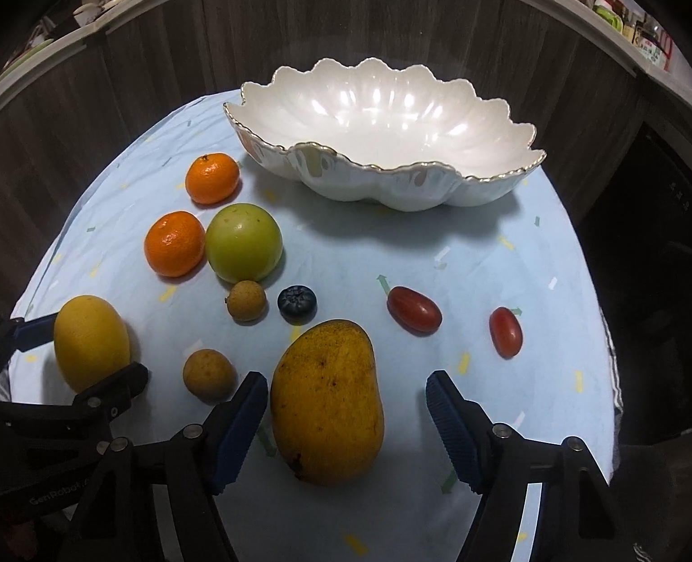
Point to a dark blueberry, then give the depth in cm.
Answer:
(297, 301), 15.0 cm

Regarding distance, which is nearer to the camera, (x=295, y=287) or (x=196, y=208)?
(x=295, y=287)

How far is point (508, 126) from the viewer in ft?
0.732

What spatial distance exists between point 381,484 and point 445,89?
396 mm

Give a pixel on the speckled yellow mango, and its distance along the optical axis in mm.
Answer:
[329,402], 99 mm

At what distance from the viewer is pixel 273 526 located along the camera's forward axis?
0.296 feet

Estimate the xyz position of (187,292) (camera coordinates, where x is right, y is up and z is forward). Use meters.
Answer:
(-0.104, -0.006, 0.163)

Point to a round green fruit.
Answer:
(245, 241)

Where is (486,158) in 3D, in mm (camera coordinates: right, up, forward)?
(141, 126, 237)

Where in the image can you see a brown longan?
[210,373]

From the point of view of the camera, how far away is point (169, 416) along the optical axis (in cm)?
11.8

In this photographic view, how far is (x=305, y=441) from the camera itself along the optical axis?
0.297 feet

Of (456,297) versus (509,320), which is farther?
(456,297)

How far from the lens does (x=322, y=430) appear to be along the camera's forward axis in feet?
0.302

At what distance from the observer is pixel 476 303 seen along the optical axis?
164 mm

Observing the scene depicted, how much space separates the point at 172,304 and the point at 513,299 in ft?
0.754

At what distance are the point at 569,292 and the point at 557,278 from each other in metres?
0.016

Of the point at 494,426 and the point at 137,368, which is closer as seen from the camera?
the point at 494,426

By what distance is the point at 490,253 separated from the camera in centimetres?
18.8

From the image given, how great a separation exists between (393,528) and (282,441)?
0.071 m

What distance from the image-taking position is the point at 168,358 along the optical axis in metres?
0.137
